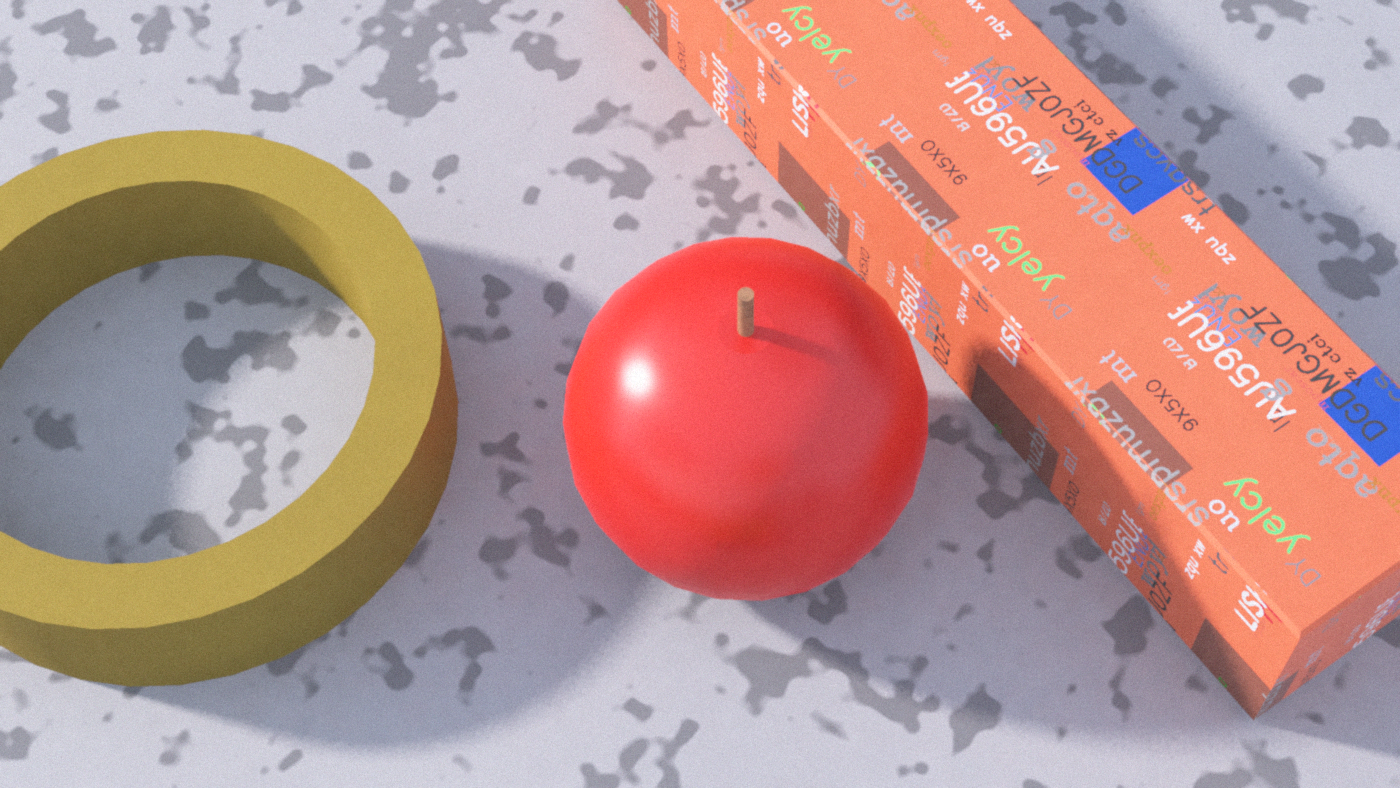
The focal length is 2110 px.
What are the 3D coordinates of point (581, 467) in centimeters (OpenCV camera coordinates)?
(-1.9, 1.2, 33.6)

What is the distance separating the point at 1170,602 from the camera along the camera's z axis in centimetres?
35.1

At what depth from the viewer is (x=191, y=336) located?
15.36 inches

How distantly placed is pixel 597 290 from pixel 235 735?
0.105 meters

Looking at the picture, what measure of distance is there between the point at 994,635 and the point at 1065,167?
0.266ft

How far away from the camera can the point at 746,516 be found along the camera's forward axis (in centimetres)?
32.2

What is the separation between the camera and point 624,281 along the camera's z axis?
394 millimetres

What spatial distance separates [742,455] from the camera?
1.045 feet

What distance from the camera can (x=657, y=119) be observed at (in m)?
0.413

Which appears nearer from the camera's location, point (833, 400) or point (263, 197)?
point (833, 400)

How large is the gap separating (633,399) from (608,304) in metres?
0.024

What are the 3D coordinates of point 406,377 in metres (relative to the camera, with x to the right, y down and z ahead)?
(-0.050, -0.003, 0.357)

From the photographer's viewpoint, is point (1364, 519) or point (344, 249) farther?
point (344, 249)

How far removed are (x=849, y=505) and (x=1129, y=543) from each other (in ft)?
0.185

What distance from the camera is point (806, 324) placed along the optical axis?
12.80 inches

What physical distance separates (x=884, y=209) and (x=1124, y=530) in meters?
0.069

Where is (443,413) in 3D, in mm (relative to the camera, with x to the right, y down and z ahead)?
(-44, 3, 363)

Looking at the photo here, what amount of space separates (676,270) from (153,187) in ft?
0.348

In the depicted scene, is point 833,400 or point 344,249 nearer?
point 833,400

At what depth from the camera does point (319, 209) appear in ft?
1.229

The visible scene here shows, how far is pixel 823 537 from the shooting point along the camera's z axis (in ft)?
1.073
